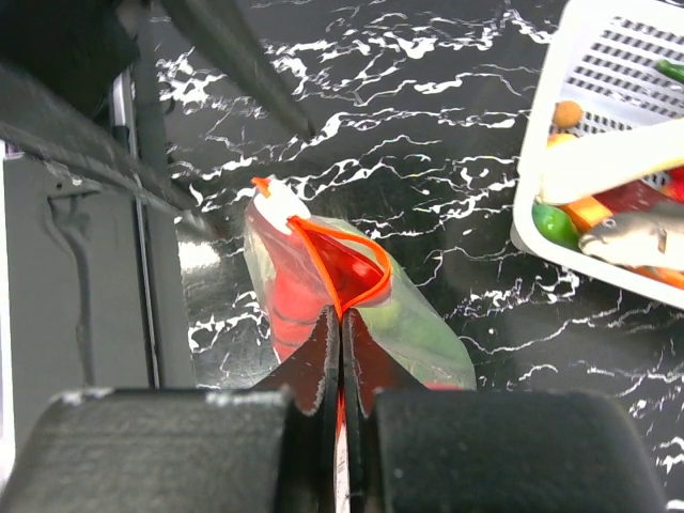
Query: What's the z-distance of the red-orange zipper at column 358, row 249 from the camera in metres? Use a full sentence.
Result: The z-distance from the camera to the red-orange zipper at column 358, row 249 is 0.143 metres.
Query: From where this photo was taken, how far away is point column 530, row 312 in metres? Use a full sentence.
Result: The distance from the camera to point column 530, row 312 is 0.418 metres.
Query: Is point column 565, row 359 less than 0.2 metres out from the lens?
Result: No.
Query: depth of point column 570, row 232
I need it in metres. Use a full sentence.
Result: The picture puts point column 570, row 232 at a depth of 0.357 metres.
